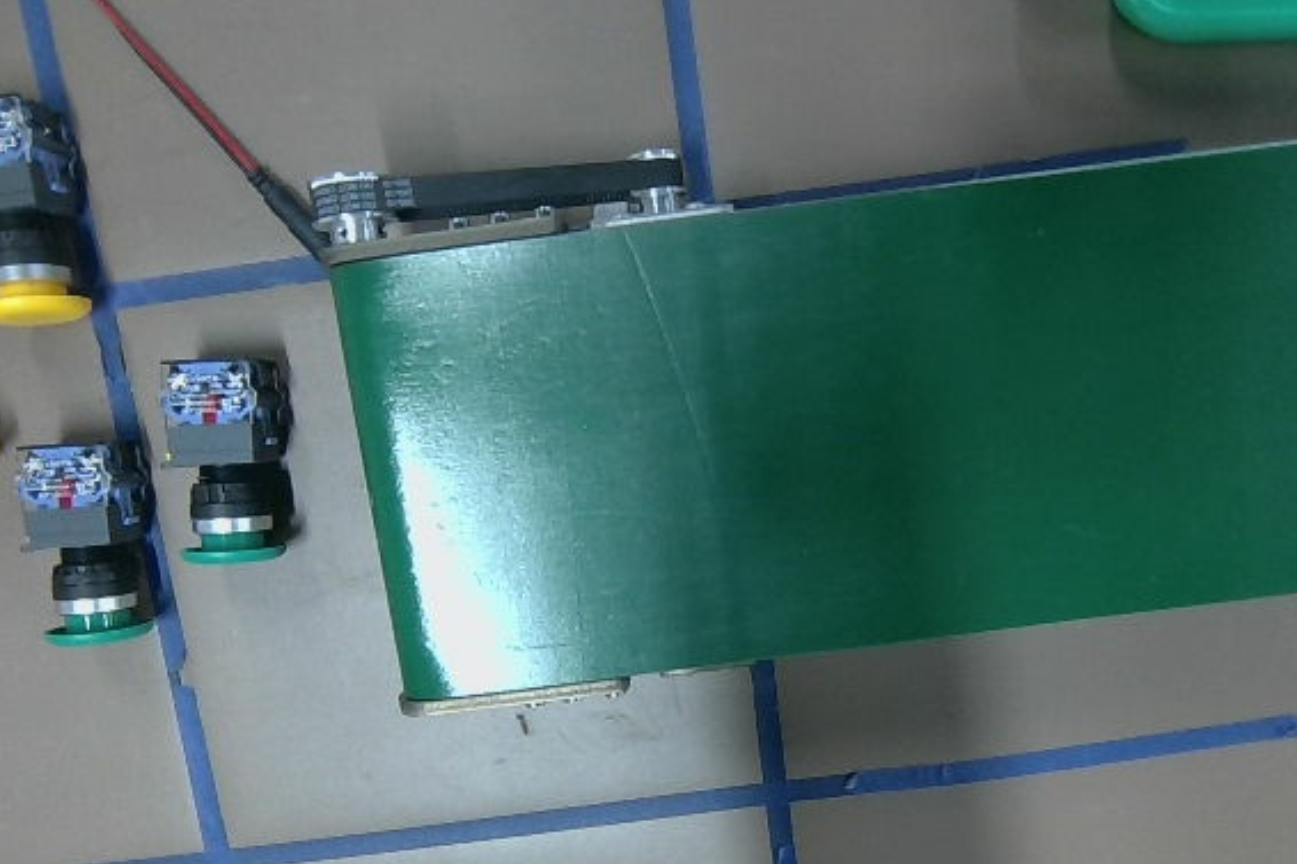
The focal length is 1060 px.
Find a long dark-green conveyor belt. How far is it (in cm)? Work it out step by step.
Location: (1098, 390)
Endpoints: (870, 197), (927, 636)
Size in the image = √((927 − 870)² + (636 − 197)²) = 443 px
Real size ≈ 14.6 cm
Distance = focal length × real size ÷ size in the image = 1060 × 14.6 ÷ 443 = 34.9 cm
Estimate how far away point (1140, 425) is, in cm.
35.3
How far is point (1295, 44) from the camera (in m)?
0.40
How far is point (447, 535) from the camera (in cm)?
36.0
